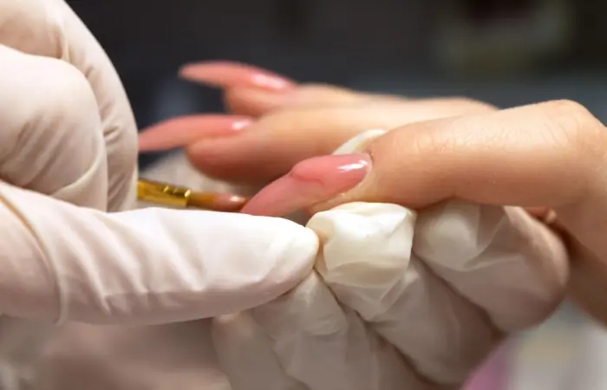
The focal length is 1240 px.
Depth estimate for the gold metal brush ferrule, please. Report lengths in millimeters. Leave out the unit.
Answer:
233
